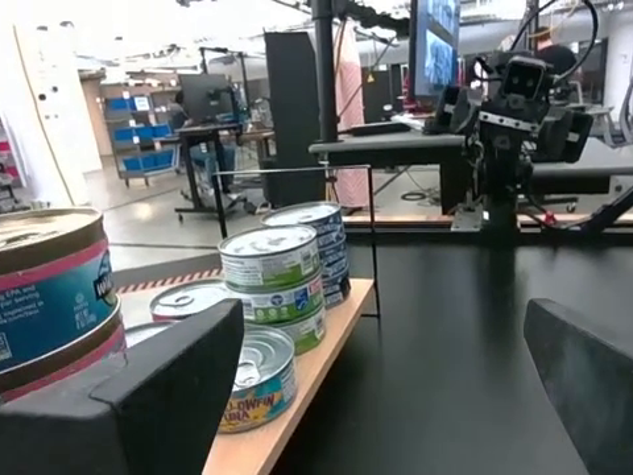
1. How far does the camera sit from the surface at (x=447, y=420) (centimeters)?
The distance between the lens and the surface at (x=447, y=420) is 33.2 cm.
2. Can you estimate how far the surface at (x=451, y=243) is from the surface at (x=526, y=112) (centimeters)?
A straight line from the surface at (x=526, y=112) to the surface at (x=451, y=243) would be 25.4 cm long.
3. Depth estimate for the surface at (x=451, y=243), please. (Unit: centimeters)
From the viewpoint of this photo, the surface at (x=451, y=243) is 71.7 cm away.
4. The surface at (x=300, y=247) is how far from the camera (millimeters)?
The surface at (x=300, y=247) sits 351 mm from the camera.
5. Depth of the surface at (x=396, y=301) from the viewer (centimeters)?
The range from the camera to the surface at (x=396, y=301) is 54.1 cm.
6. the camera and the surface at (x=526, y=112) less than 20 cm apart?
No
